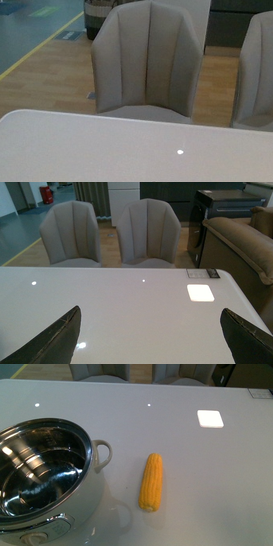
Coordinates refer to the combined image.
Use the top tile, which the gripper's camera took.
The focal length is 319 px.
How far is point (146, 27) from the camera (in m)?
1.343
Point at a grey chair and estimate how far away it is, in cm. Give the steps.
Position in the image: (146, 62)
Endpoints: (92, 54), (200, 65)
Size in the image = sqrt((200 - 92)^2 + (65 - 54)^2) = 109 px
Physical size: about 45.4 cm
Distance = focal length * physical size / size in the image = 319 * 45.4 / 109 = 132.9 cm
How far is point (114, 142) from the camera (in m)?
0.754
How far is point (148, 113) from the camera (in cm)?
145.2
